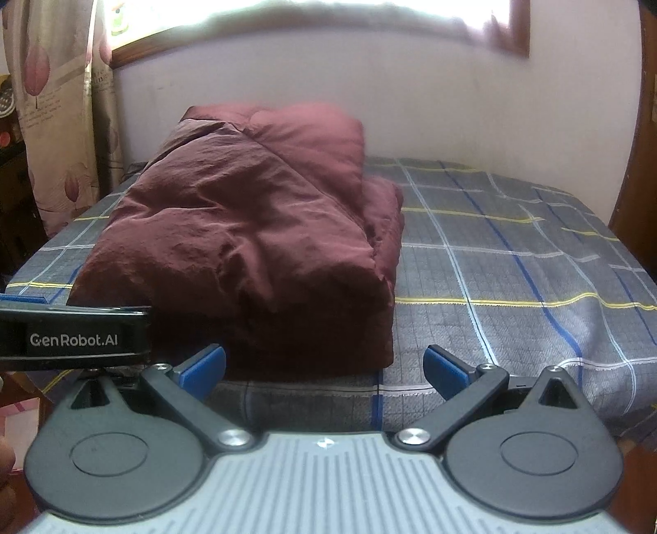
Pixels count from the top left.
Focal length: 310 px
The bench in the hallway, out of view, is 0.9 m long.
How far is the surface at (118, 65) from where the picture was taken? No need to be exact. Spell it out.
sixty centimetres
Depth reading at the bed at (513, 263)? No need to be exact. Spell it out.
thirty-six centimetres
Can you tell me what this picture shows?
A folded maroon quilt sits on a bed with a grey plaid cover beneath a bright window, with a gripper's two blue-tipped jaws in the foreground.
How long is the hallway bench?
0.9 m
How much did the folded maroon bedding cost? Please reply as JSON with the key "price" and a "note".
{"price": null, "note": "The photo doesn't show what it cost, so I can't tell."}
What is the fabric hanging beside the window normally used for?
Covering the window and blocking light
